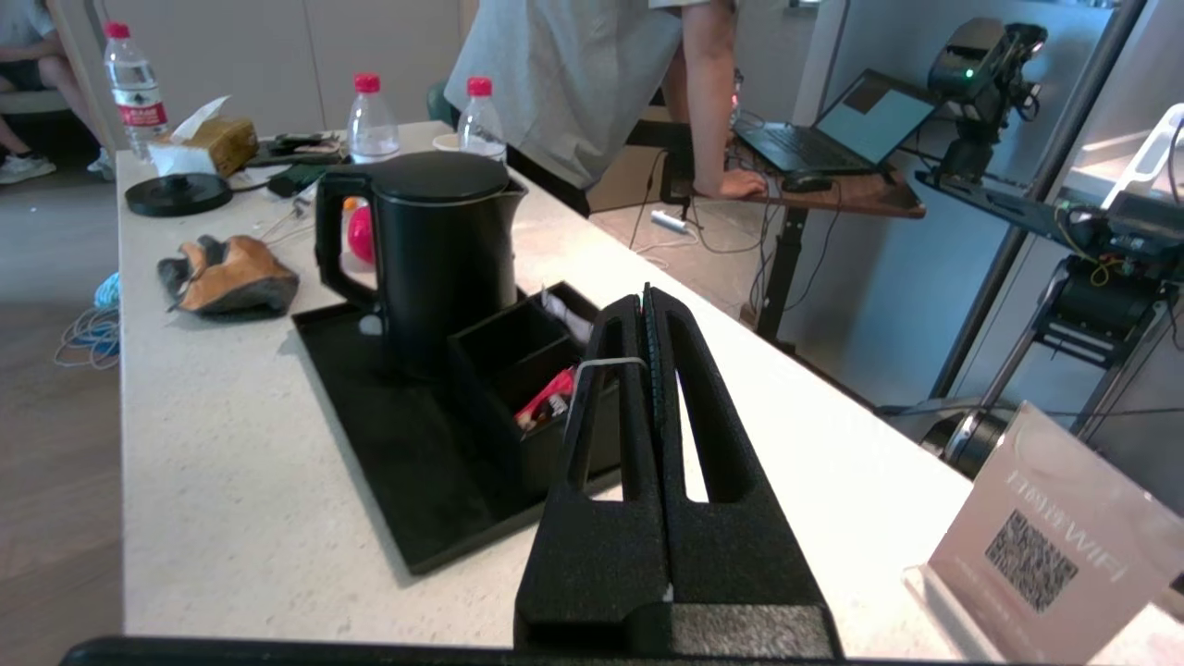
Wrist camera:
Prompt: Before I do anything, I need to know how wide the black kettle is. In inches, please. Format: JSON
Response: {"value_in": 7.7}

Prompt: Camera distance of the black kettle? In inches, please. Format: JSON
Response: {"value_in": 19.3}

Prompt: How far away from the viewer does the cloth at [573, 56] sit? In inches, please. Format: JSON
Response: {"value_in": 44.8}

